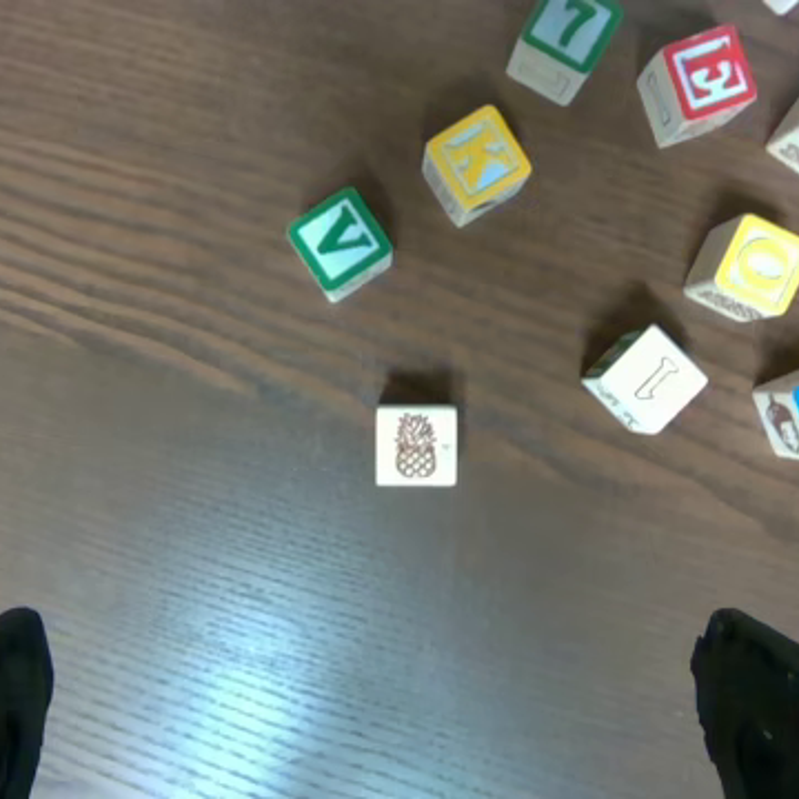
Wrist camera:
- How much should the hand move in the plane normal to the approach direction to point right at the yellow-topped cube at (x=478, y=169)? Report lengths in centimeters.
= 4.2 right, then 3.1 up
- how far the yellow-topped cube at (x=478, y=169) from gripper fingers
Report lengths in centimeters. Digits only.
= 21.5
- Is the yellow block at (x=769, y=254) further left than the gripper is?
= No
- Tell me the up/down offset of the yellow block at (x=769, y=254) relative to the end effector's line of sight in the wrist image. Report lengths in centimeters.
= 0.3 up
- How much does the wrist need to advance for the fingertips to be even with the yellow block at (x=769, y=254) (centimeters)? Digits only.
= 19.4
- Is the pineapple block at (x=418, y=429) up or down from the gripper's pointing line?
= down
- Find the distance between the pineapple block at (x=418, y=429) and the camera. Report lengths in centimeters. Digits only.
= 27.1
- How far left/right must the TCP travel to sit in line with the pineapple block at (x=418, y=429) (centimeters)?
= 1.9 right
